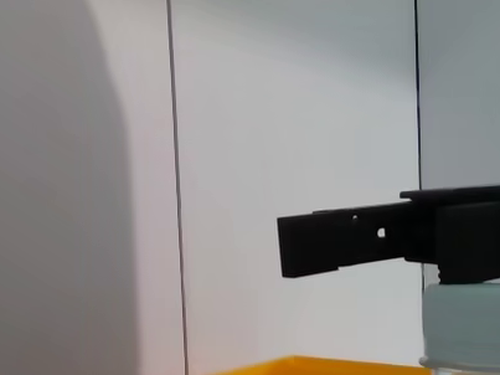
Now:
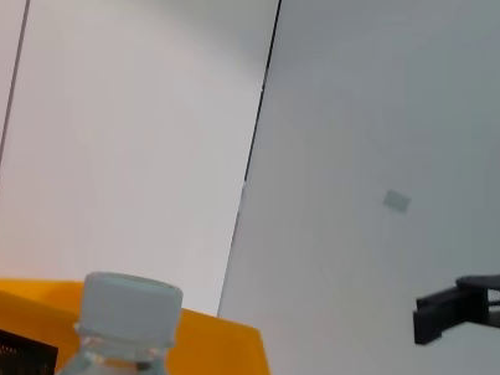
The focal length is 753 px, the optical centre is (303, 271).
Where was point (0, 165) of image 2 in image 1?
[182, 257]
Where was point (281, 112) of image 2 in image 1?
[442, 117]
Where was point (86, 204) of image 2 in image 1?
[271, 272]
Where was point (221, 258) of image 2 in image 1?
[415, 291]
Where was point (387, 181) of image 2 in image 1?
out of view
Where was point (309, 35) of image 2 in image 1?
[454, 26]
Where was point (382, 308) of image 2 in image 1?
out of view
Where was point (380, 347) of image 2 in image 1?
out of view
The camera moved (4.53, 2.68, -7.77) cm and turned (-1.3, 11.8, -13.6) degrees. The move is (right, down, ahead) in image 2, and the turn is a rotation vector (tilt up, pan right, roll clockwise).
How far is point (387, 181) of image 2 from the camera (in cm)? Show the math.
In image 1: out of view, so can't triangulate
Depth by eye ≈ 88.9 cm
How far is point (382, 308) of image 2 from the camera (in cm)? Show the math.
In image 1: out of view, so can't triangulate
Depth by eye ≈ 89.2 cm
